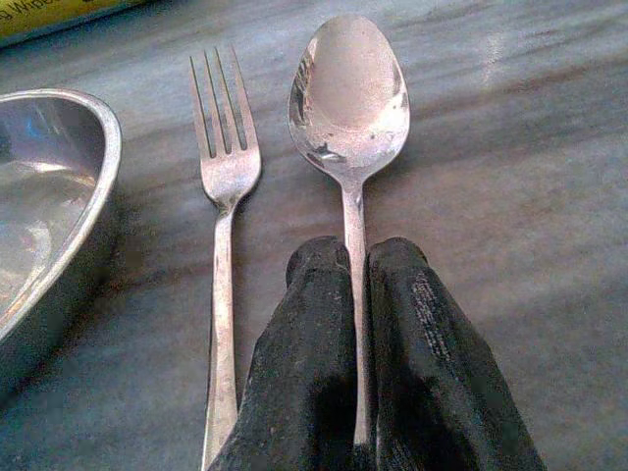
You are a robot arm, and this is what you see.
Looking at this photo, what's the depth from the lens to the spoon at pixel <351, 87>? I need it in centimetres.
13.7 centimetres
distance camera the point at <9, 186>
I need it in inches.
6.3 inches
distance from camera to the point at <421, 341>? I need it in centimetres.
6.4 centimetres
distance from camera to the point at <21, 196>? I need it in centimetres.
15.8 centimetres
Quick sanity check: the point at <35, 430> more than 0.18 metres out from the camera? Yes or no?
No
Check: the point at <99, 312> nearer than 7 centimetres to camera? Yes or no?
No
